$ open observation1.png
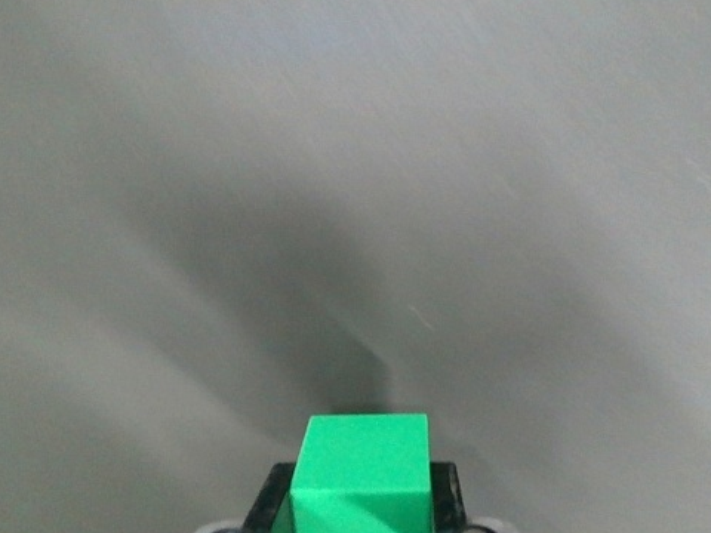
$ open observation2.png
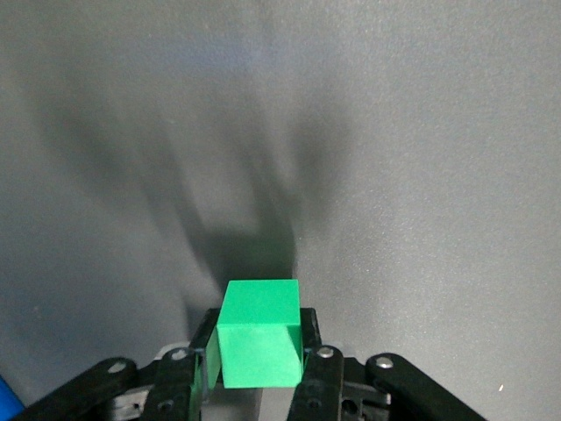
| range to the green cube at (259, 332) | 0.139 meters |
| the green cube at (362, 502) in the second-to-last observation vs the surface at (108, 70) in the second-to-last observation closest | the green cube at (362, 502) in the second-to-last observation |
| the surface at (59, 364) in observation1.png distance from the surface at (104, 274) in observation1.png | 0.039 meters |
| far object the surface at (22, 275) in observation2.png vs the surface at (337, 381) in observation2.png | the surface at (22, 275) in observation2.png |
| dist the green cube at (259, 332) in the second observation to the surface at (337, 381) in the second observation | 0.049 meters |
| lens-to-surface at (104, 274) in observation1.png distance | 0.185 meters |
